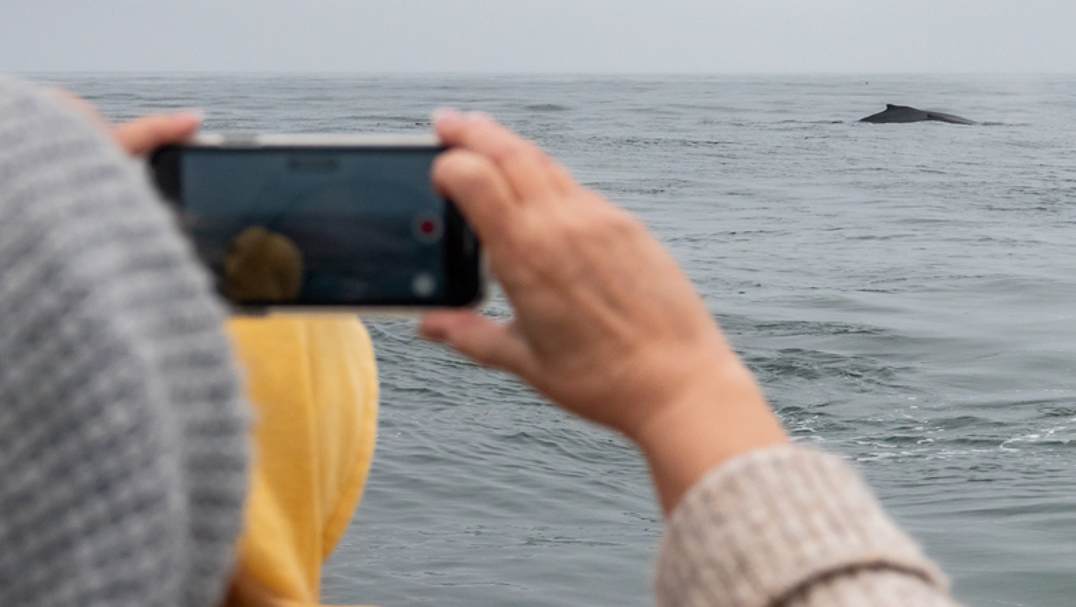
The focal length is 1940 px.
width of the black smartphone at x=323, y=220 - 8 cm
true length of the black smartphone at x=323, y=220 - 14 cm
